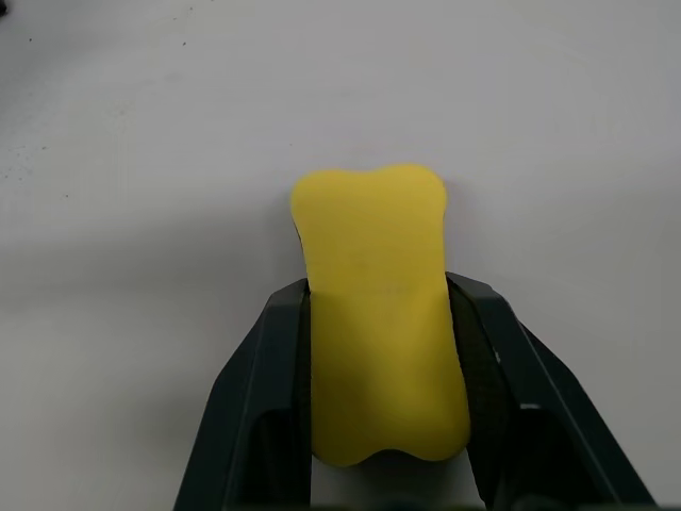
Guess how far the spot at (355, 382) is from the lens. (Unit: millimeters)
82 mm
Calculate the distance from the eraser at (376, 310) to the spot at (356, 426). (Unit: millimeters)
23 mm
Is distance camera to the eraser at (376, 310) smaller than 50 mm? Write 1 for yes and 0 for no.
0
What is the depth value of the spot at (296, 289)? (Unit: millimeters)
89 mm
Depth estimate for the spot at (412, 365), please. (Unit: millimeters)
82 mm
I'd like the distance from the camera to the spot at (356, 426). (Unit: millimeters)
79 mm
Would the spot at (264, 422) be more than 40 mm from the camera in this shot? Write 1 for yes and 0 for no.
1
How far is the spot at (399, 265) from me, looking through this camera? (Unit: millimeters)
90 mm
